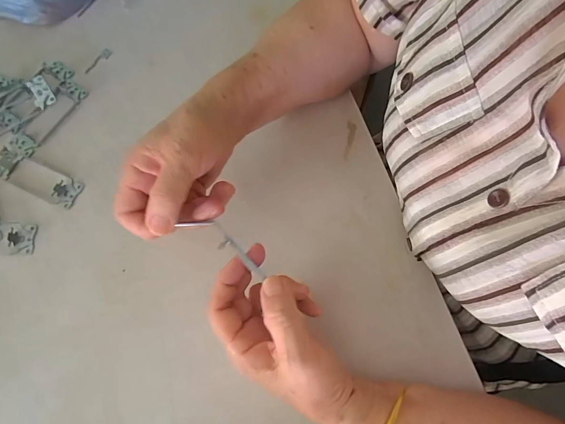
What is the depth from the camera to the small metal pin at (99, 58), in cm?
41.7
